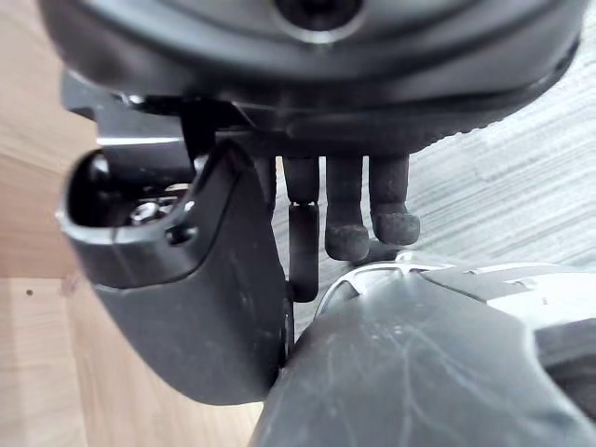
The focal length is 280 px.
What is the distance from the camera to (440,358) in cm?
6.7

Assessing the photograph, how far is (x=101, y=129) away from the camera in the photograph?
0.05m

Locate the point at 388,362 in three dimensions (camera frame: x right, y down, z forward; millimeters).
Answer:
(21, 33, 69)

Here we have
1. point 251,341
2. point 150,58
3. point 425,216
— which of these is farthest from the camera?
point 425,216

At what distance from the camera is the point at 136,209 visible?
0.05 m

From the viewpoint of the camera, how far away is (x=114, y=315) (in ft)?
0.17

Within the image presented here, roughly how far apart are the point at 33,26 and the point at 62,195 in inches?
11.80

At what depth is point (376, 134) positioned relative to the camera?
6.3 cm

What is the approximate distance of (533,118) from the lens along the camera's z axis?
1.814 ft

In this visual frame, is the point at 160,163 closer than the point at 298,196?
Yes

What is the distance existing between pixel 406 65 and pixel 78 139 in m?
0.41

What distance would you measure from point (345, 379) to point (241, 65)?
68mm

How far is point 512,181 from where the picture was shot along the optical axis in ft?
1.78

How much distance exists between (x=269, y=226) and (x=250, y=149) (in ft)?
0.07

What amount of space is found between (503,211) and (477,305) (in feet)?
1.83

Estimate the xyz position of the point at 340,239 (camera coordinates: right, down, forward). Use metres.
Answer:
(0.017, 0.006, 0.133)

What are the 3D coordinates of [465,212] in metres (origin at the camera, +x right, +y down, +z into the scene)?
(0.317, -0.030, 0.553)

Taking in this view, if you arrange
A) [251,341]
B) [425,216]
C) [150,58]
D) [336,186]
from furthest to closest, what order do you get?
1. [425,216]
2. [336,186]
3. [251,341]
4. [150,58]

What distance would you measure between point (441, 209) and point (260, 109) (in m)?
0.58

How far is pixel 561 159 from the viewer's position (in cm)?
53.3

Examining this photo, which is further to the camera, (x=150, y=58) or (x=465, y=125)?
(x=465, y=125)

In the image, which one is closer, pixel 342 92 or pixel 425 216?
pixel 342 92

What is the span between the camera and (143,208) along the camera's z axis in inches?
1.94
